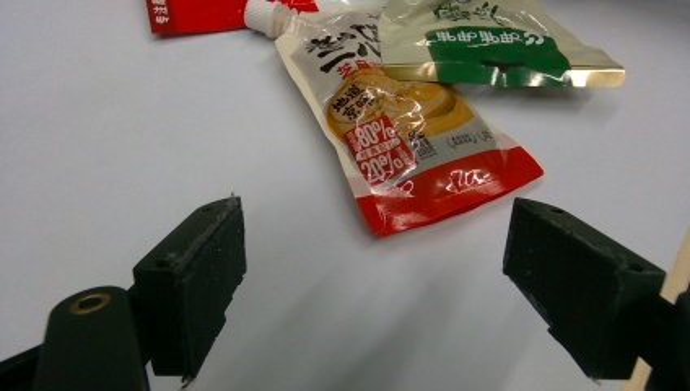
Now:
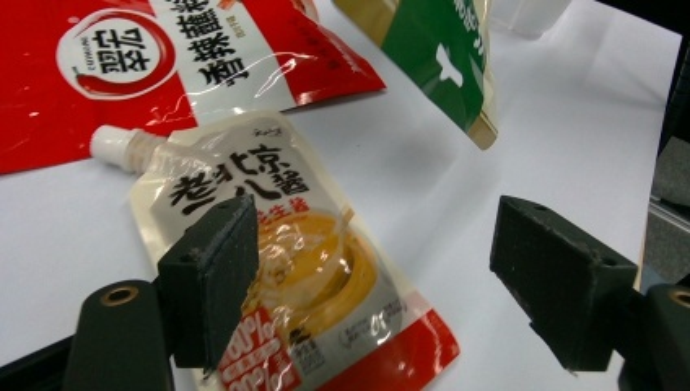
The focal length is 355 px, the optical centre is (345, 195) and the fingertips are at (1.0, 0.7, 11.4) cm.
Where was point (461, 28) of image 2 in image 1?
out of view
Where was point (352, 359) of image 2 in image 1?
[457, 155]
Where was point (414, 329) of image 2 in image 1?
[505, 152]
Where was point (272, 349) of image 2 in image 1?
[393, 144]
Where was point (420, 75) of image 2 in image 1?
out of view
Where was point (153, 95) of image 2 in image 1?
out of view
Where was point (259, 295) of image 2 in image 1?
[383, 108]
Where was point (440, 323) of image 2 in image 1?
[526, 155]
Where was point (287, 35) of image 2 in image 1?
out of view
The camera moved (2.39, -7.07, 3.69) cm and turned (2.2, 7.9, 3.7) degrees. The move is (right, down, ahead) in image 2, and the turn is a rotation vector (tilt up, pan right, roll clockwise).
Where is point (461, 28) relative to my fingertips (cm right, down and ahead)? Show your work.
Same point in image 1: out of view, so can't triangulate
Depth by eye ≈ 12.6 cm
Right of the camera = (x - centre x) × depth / focal length = (461 - 345) × 12.6 / 355 = 4.1 cm
Down from the camera = (y - centre y) × depth / focal length = (28 - 195) × 12.6 / 355 = -5.9 cm
From the fingertips = (right, down, depth) - fingertips = (4.1, -5.9, 12.6) - (1.0, 0.7, 11.4) = (3.1, -6.6, 1.2) cm
Between the fingers? no
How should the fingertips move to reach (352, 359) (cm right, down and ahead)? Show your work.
Same point in image 1: (457, 155)
Lens distortion: small
Without the rotation = (457, 155) rotated by (-2.2, -7.9, -3.7) degrees = (403, 164)
Parallax in y = 164 - 359 = -195 px
Pixels from centre = 164 - 195 = -31 px
Depth = (focal length × move down - pixels from centre × move ahead) / parallax = (355 × (-7.07) - (-31) × 3.69) / (-195) = (-2509.85 - (-114.39)) / (-195) = -2395.46 / (-195) = 12.3 cm
Right of the camera = (x - centre x) × depth / focal length = (352 - 345) × 12.3 / 355 = 0.2 cm
Down from the camera = (y - centre y) × depth / focal length = (359 - 195) × 12.3 / 355 = 5.7 cm
From the fingertips = (right, down, depth) - fingertips = (0.2, 5.7, 12.3) - (1.0, 0.7, 11.4) = (-0.8, 5.0, 0.9) cm
Between the fingers? no
